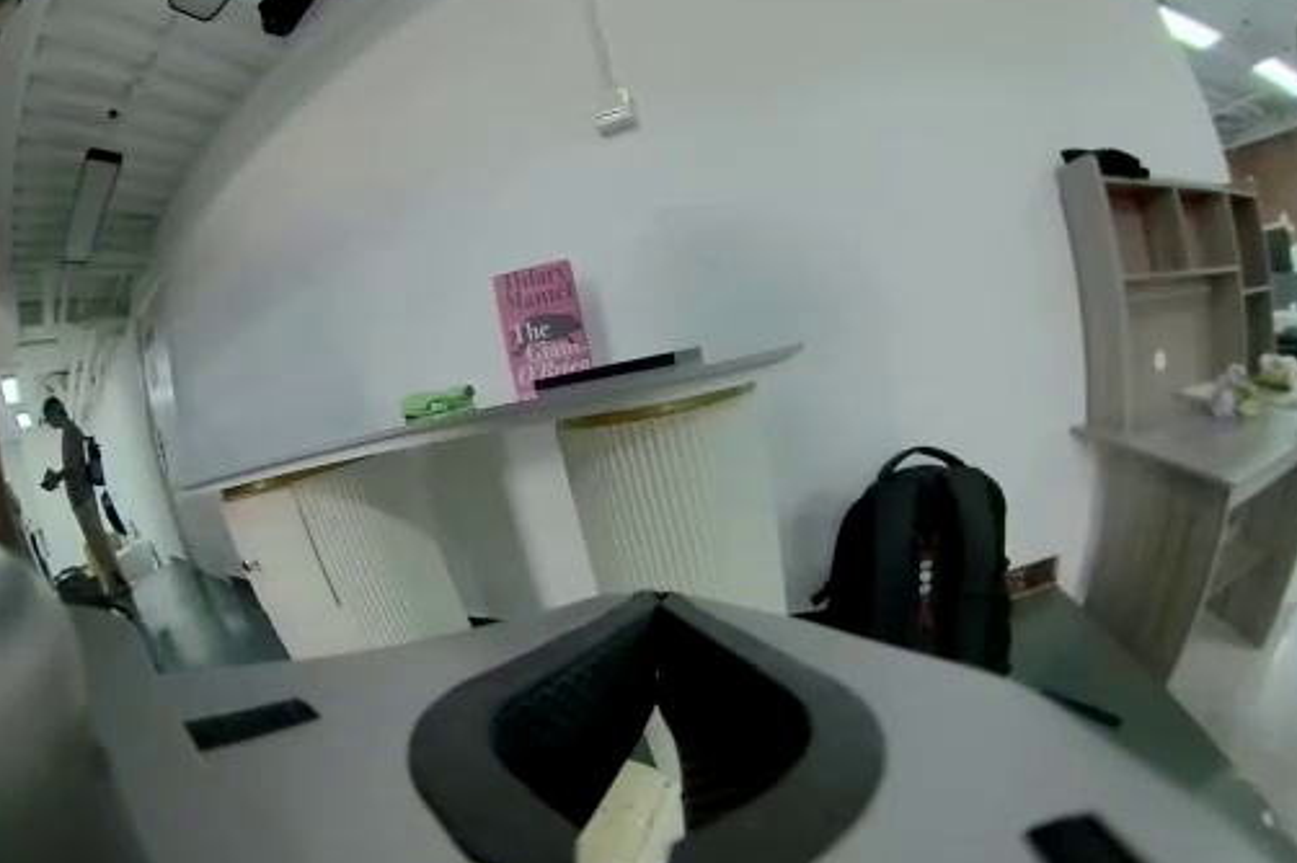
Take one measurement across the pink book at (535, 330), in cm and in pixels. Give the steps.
True size ≈ 16.1 cm
Edge pixels: (505, 338), (583, 320)
Size in pixels = √((583 - 505)² + (338 - 320)²) = 80 px
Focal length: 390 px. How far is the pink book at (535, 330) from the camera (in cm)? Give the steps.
Depth = focal length × true size / size in pixels = 390 × 16.1 / 80 = 78.5 cm
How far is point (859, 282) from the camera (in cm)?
72.2
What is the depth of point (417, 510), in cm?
72.3
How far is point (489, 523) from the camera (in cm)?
100.5
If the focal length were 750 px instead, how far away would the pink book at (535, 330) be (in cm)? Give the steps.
Depth = focal length × true size / size in pixels = 750 × 16.1 / 80 = 150.9 cm
